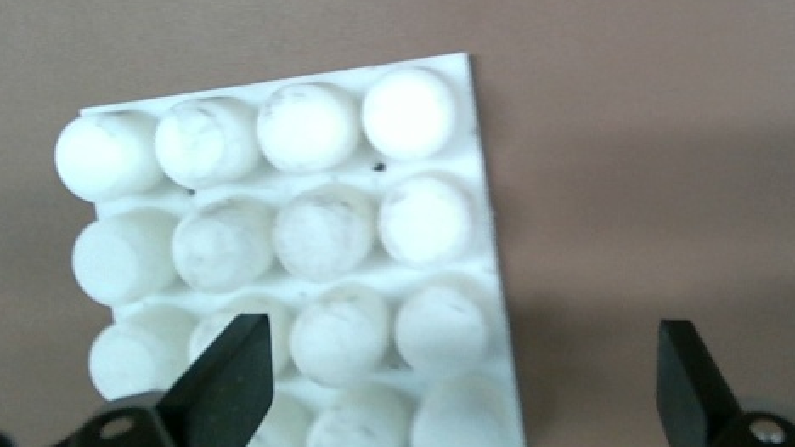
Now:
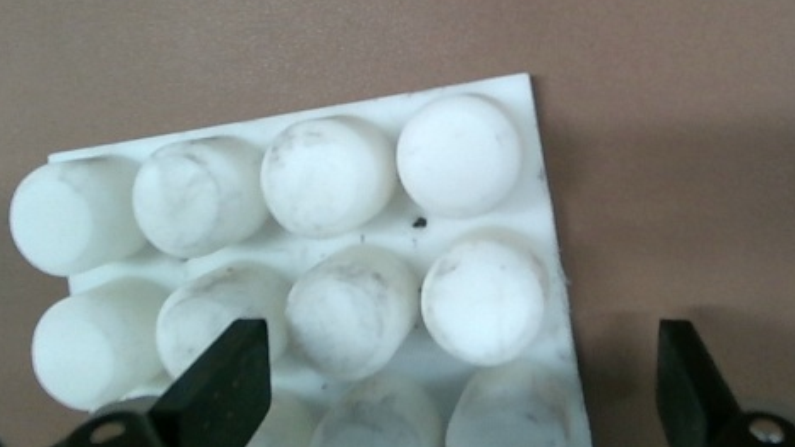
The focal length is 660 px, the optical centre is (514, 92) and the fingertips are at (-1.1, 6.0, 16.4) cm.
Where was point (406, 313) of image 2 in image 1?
[367, 233]
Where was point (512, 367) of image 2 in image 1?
[446, 272]
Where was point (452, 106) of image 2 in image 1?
[405, 76]
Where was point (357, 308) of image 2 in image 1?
[329, 227]
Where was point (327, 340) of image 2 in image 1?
[306, 251]
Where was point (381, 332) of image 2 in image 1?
[348, 245]
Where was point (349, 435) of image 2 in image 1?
[321, 323]
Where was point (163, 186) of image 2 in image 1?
[180, 132]
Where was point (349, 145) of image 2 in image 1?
[325, 105]
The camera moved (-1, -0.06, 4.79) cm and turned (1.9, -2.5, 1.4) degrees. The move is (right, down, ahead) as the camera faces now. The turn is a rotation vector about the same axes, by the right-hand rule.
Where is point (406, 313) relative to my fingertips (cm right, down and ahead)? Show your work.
Match in image 1: (367, 233)
Lens distortion: small
Without the rotation = (367, 233) rotated by (-1.9, 2.5, -1.4) degrees = (400, 258)
Shift in y = 258 − 313 = -55 px
Pixels from centre = 258 − 92 = 166 px
Depth = (focal length × move down − pixels from centre × move ahead) ÷ shift = (660 × (-0.06) − 166 × 4.79) ÷ (-55) = (-39.6 − 795.14) ÷ (-55) = -834.74 ÷ (-55) = 15.2 cm
Right of the camera = (x − centre x) × depth ÷ focal length = (406 − 514) × 15.2 ÷ 660 = -2.5 cm
Down from the camera = (y − centre y) × depth ÷ focal length = (313 − 92) × 15.2 ÷ 660 = 5.1 cm
Offset = (right, down, depth) − fingertips = (-2.5, 5.1, 15.2) − (-1.1, 6.0, 16.4) = (-1.4, -0.9, -1.2) cm
Between the fingers? maybe
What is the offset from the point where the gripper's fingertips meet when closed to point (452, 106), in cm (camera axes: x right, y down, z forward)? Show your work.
Match in image 1: (405, 76)
Lens distortion: small
Without the rotation = (405, 76) rotated by (-1.9, 2.5, -1.4) degrees = (434, 100)
Shift in x = 434 − 452 = -18 px
Pixels from centre = 434 − 514 = -80 px
Depth = (focal length × move right − pixels from centre × move ahead) ÷ shift = (660 × (-1) − (-80) × 4.79) ÷ (-18) = (-660 − (-383.2)) ÷ (-18) = -276.8 ÷ (-18) = 15.4 cm
Right of the camera = (x − centre x) × depth ÷ focal length = (452 − 514) × 15.4 ÷ 660 = -1.4 cm
Down from the camera = (y − centre y) × depth ÷ focal length = (106 − 92) × 15.4 ÷ 660 = 0.3 cm
Offset = (right, down, depth) − fingertips = (-1.4, 0.3, 15.4) − (-1.1, 6.0, 16.4) = (-0.3, -5.7, -1.0) cm
Between the fingers? no
